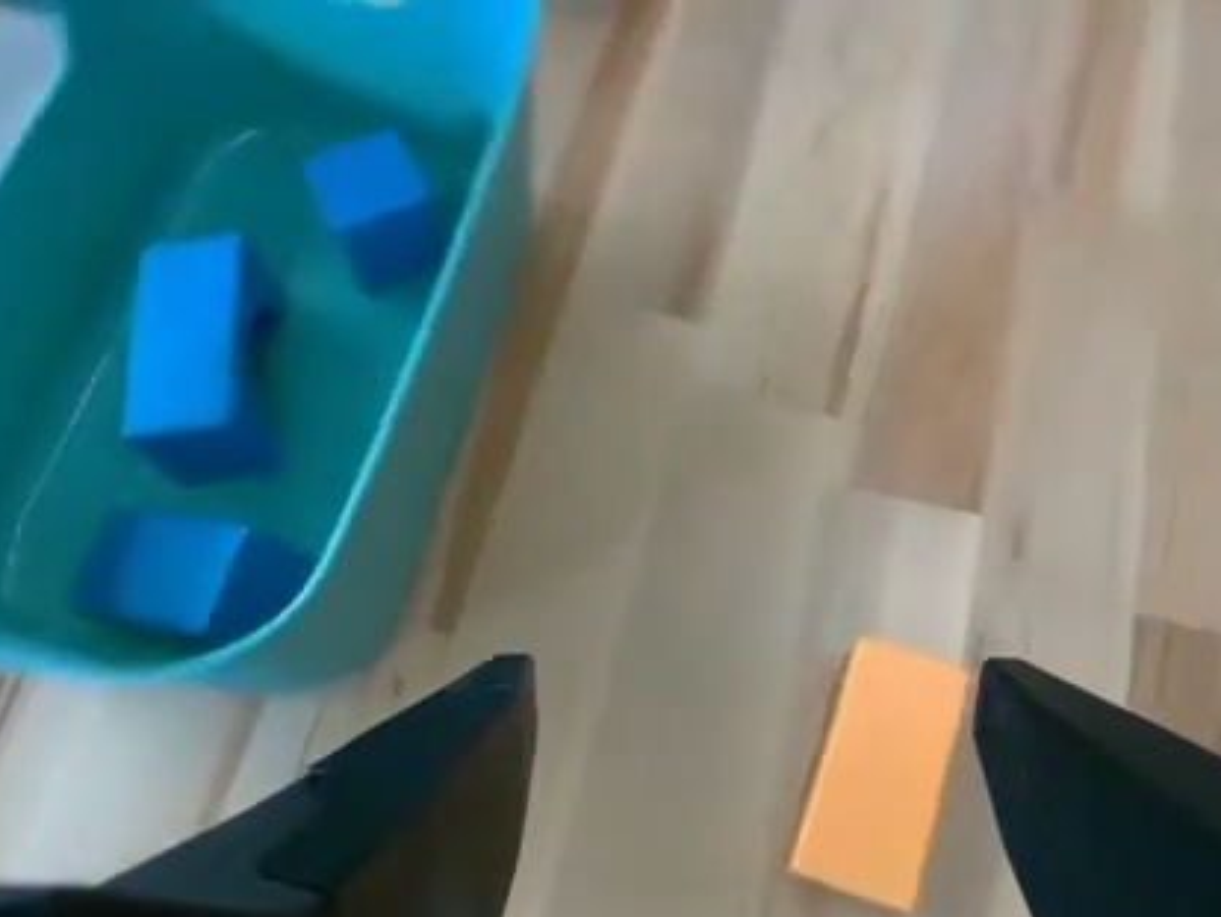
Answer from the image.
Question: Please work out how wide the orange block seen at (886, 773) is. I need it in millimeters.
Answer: around 30mm

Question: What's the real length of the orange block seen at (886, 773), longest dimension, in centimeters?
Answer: around 6.0cm

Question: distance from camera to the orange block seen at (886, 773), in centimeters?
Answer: around 22.8cm

